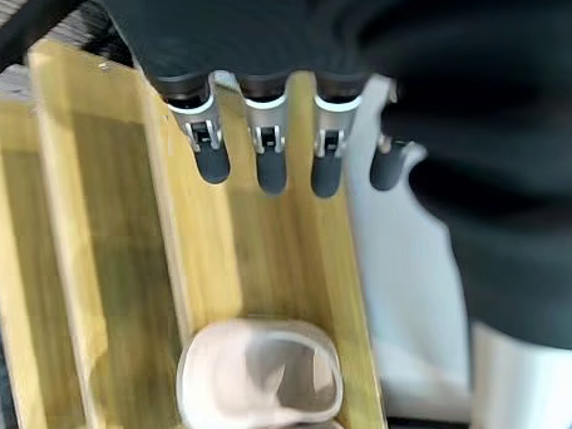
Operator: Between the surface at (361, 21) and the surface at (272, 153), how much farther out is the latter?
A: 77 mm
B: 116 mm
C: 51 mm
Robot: B
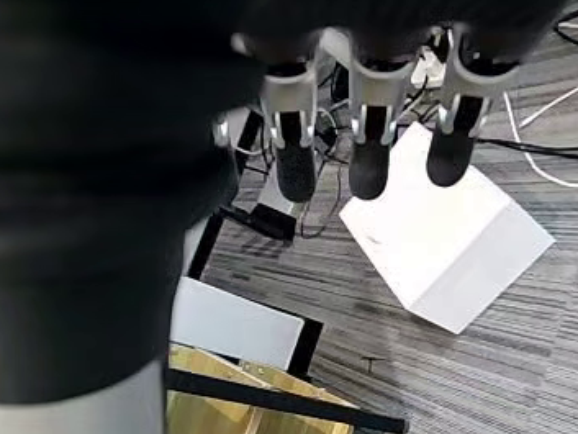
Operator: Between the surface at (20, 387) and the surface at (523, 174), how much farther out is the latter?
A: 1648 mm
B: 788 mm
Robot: B
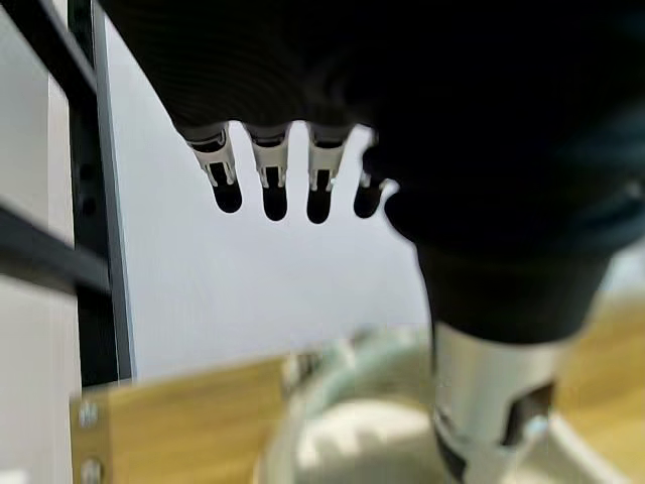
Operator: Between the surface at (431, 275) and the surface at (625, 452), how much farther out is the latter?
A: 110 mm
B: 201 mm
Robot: A
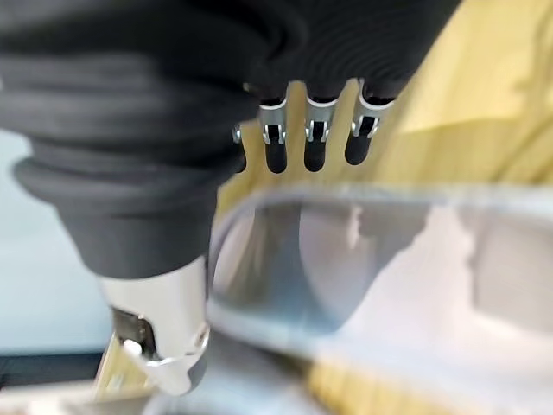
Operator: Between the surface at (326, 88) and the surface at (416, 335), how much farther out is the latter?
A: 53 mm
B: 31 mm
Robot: A
